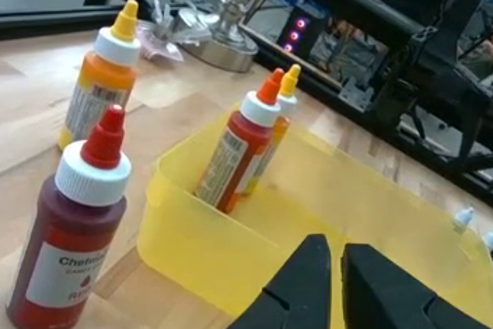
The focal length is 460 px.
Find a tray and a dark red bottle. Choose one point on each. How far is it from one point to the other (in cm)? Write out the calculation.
Tray: pixel (310, 221), depth ≈ 44.5 cm
Dark red bottle: pixel (73, 237), depth ≈ 19.3 cm
Difference across the image ≈ 10.9 cm
Depth difference = 44.5 - 19.3 = 25.2 cm
Total distance = √(difference across the image² + depth difference²) = √(10.9² + 25.2²) = 27.5 cm
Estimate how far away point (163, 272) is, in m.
0.296
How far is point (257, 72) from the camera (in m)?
0.742
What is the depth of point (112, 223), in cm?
20.3
